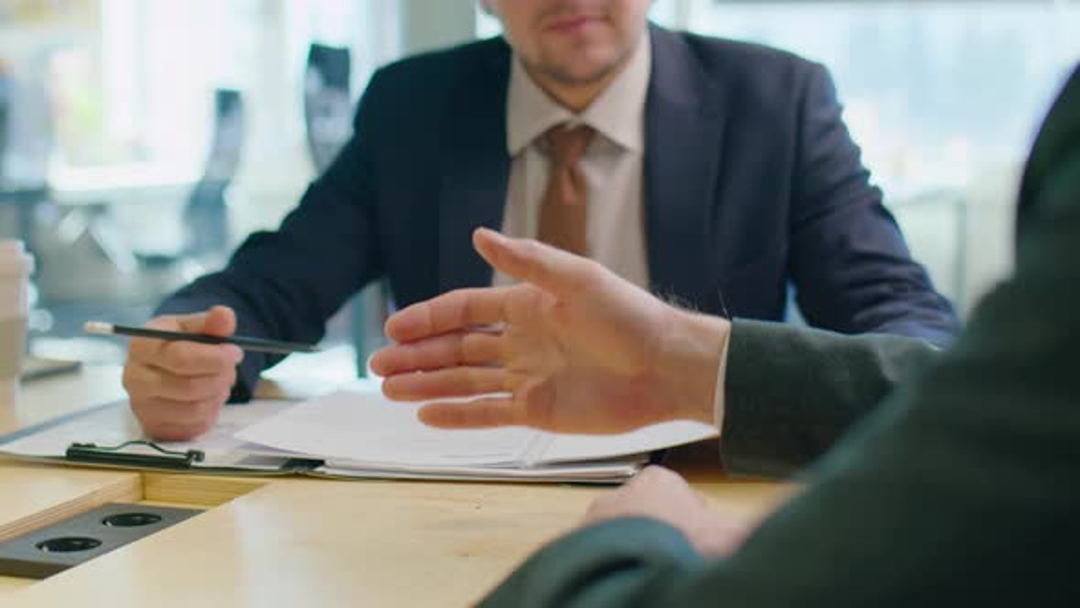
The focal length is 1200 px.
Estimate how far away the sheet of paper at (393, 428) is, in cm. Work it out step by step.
Edge pixels: (267, 417), (545, 445)
Actual span: about 26.6 cm
Span in pixels = sqrt((545 - 267)^2 + (445 - 417)^2) = 279 px
Distance = focal length * actual span / span in pixels = 1200 * 26.6 / 279 = 114.4 cm
